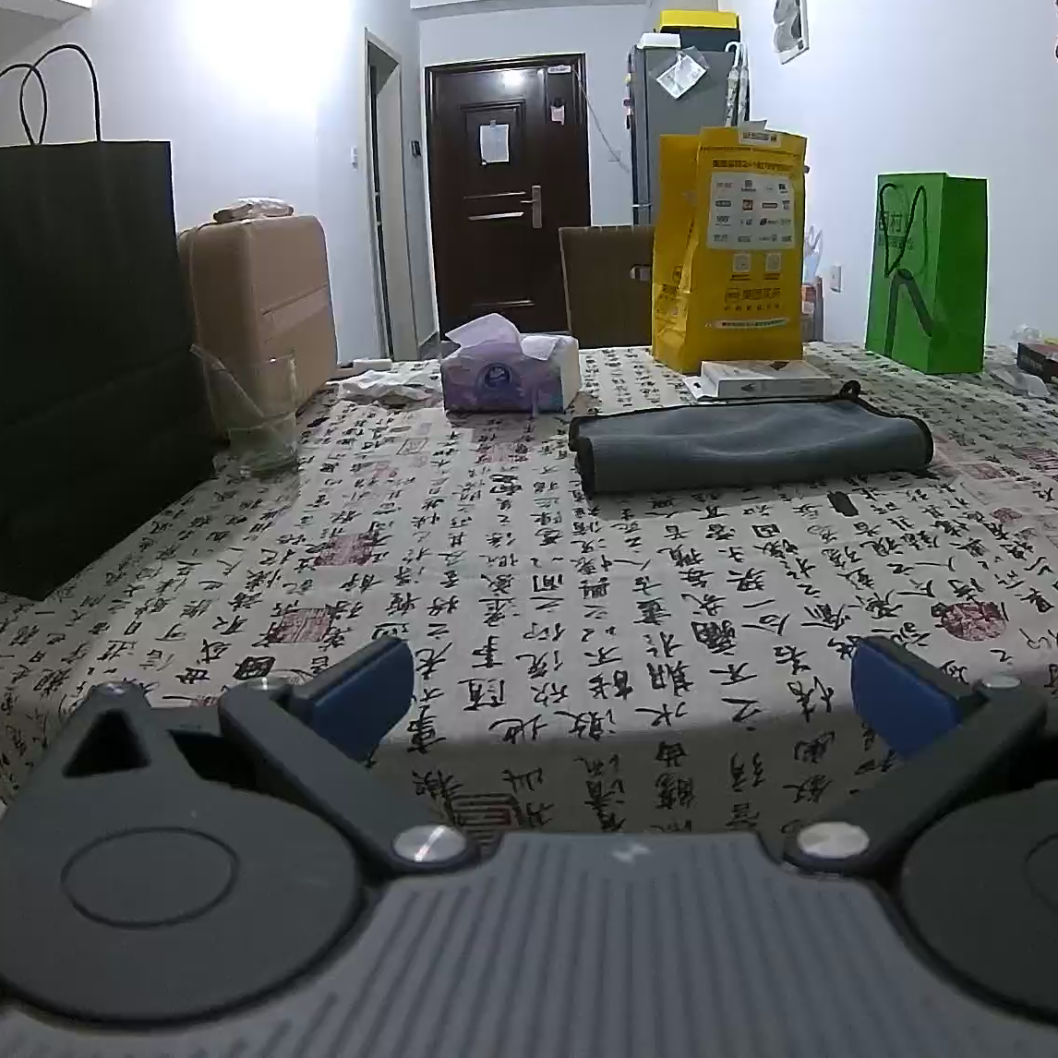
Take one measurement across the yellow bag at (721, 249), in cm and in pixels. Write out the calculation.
Physical span ≈ 19.0 cm
Edge pixels: (655, 248), (802, 251)
Span in pixels = √((802 − 655)² + (251 − 248)²) = 147 px
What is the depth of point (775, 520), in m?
0.47
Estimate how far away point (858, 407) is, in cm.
65.2
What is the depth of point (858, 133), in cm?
188.2
